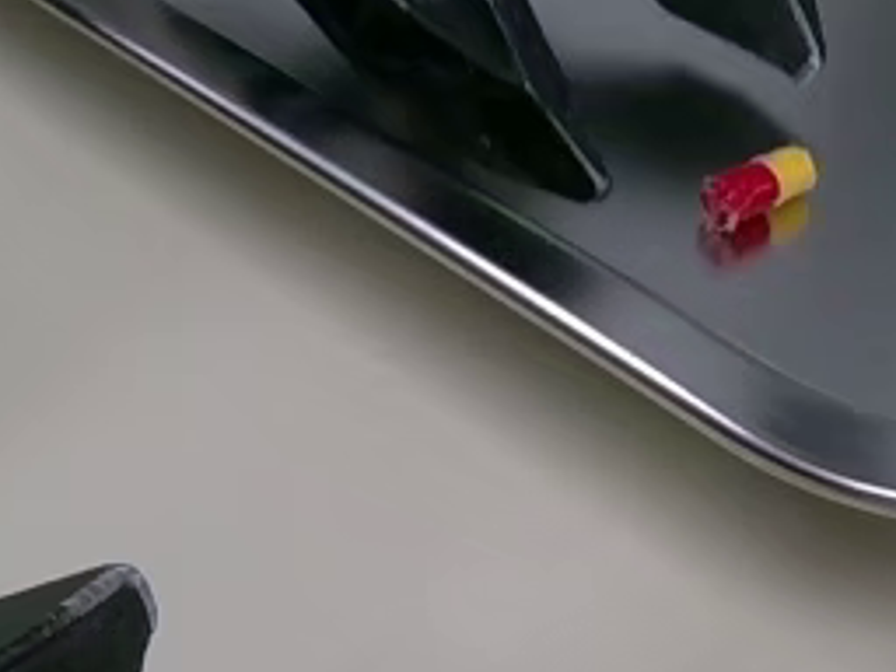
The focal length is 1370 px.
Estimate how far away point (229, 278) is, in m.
0.20
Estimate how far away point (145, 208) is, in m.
0.21
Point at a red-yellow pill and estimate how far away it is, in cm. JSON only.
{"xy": [754, 190], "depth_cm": 20.3}
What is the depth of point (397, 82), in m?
0.21
